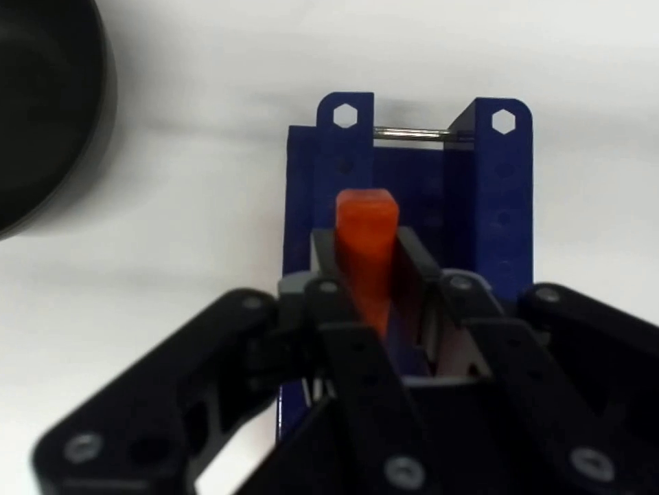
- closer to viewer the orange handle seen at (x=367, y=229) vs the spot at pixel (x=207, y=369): spot at pixel (x=207, y=369)
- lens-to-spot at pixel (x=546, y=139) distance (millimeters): 300
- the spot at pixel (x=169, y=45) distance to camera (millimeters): 307
